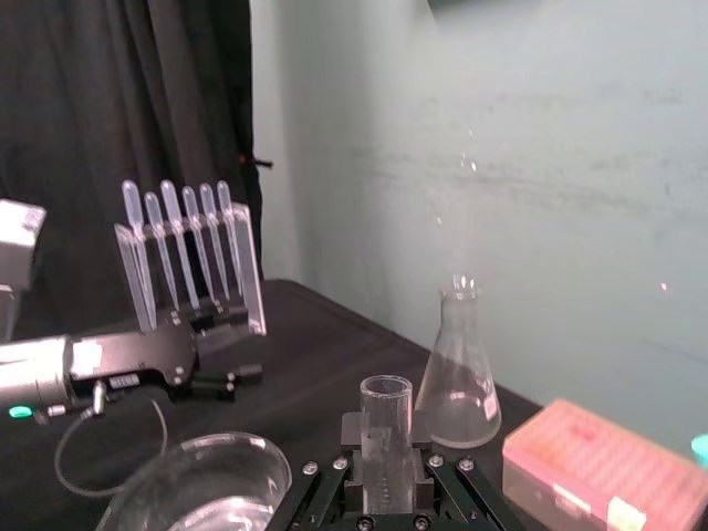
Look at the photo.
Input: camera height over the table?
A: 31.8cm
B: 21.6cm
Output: A
